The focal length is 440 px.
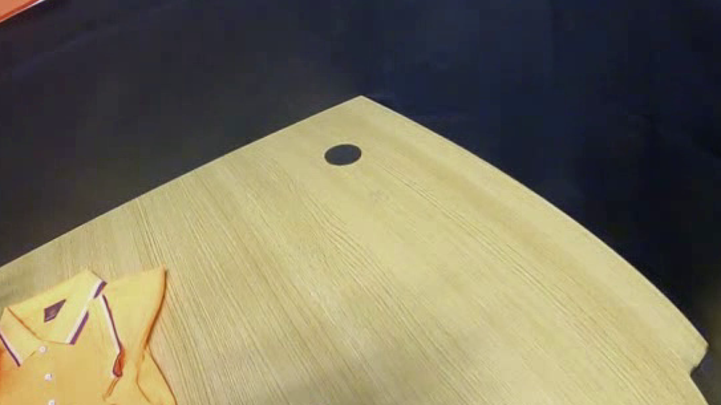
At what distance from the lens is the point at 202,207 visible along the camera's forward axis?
560mm

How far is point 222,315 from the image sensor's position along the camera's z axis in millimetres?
404

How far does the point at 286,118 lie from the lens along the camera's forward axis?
0.680 m

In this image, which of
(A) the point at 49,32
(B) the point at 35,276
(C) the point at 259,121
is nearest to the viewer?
(A) the point at 49,32

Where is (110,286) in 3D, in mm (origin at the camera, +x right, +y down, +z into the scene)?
(-298, 115, 442)

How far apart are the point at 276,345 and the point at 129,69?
0.431 m

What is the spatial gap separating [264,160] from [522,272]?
41.4cm

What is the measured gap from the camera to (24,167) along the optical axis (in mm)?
455

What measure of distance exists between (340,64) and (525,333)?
0.520 m

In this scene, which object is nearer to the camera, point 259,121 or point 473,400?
point 473,400

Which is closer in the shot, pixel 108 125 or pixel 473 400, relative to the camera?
pixel 473 400

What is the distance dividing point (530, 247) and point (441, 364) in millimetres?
176

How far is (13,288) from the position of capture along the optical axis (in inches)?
18.09

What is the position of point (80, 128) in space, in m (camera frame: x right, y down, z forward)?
(-0.368, -0.127, 0.481)

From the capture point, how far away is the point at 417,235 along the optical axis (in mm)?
471

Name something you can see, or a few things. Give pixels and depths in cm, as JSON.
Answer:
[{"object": "pale wooden desk", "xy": [420, 286], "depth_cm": 41.5}]

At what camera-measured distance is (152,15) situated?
45.1 centimetres

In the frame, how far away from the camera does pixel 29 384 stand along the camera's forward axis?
31.9 cm
